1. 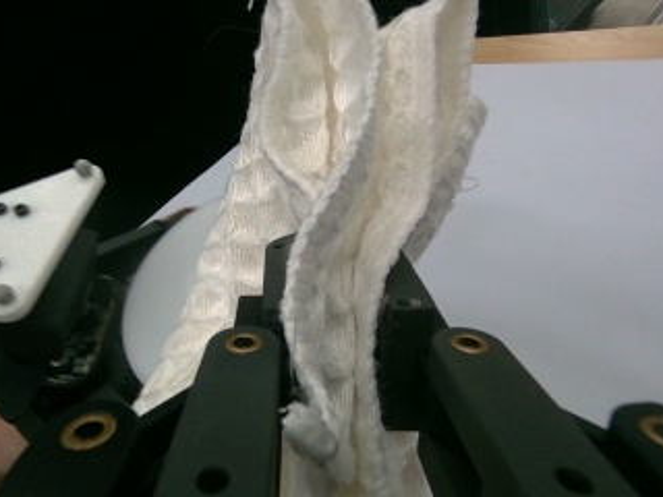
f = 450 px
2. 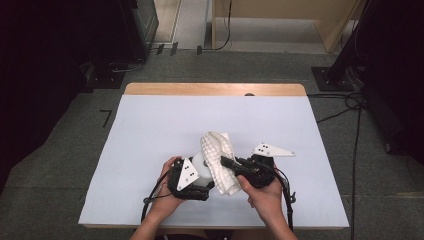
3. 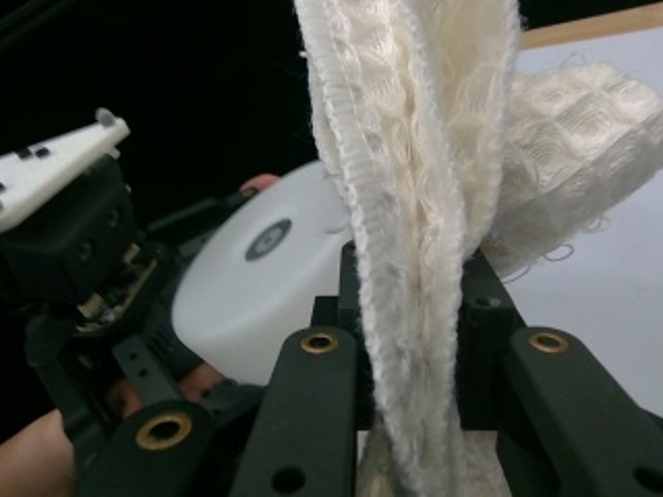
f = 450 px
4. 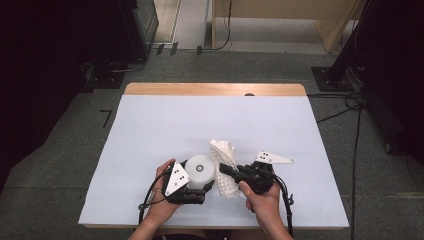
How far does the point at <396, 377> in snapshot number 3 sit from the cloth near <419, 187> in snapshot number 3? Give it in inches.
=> It comes to 1.3 inches.
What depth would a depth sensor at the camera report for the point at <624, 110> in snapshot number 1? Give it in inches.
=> About 13.4 inches.
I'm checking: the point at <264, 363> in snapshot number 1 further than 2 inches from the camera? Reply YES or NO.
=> YES.
